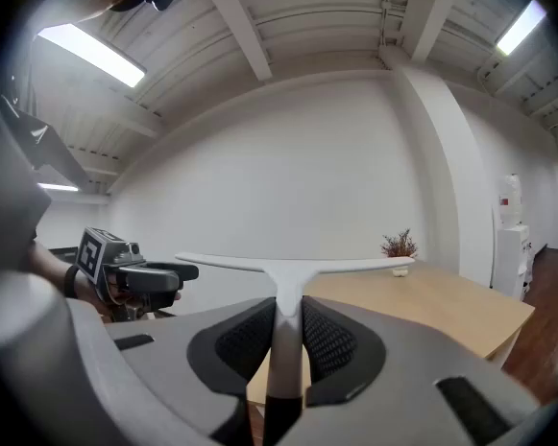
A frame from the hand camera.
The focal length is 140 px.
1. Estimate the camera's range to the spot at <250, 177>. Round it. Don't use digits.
one hundred twenty-four centimetres
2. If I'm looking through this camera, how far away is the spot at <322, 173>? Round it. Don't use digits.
one hundred nine centimetres
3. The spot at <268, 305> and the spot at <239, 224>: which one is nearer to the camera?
the spot at <268, 305>
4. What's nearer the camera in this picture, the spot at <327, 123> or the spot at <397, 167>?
the spot at <397, 167>
